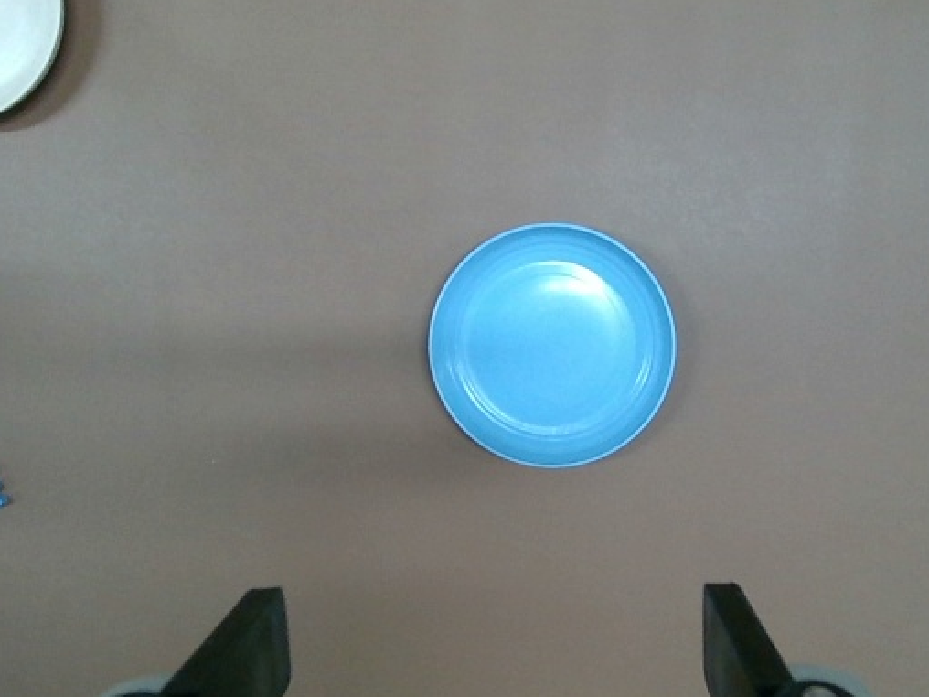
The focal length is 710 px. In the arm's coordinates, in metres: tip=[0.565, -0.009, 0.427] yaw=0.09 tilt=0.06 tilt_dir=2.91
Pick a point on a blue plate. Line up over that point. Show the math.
Blue plate: at (553, 343)
Going straight down, the gripper lands at: (554, 359)
Error right in the image ≈ -0.001 m
Error up in the image ≈ 0.014 m
Image right, in the arm's axes = (cos(yaw), sin(yaw)) = (cos(0.09), sin(0.09)) = (0.996, 0.090)
Image up, in the arm's axes = (-sin(yaw), cos(yaw)) = (-0.090, 0.996)
Move = error right × image right + error up × image up = -0.001 × (0.996, 0.090) + 0.014 × (-0.090, 0.996) = (-0.002, 0.014) m
Target = tip + move = (0.565, -0.009) + (-0.002, 0.014) = (0.563, 0.005) m
Length of the move = √((-0.002)² + 0.014²) = 0.014 m
Lined up before the move (within 0.02 m)? 0.014 < 0.02, so yes
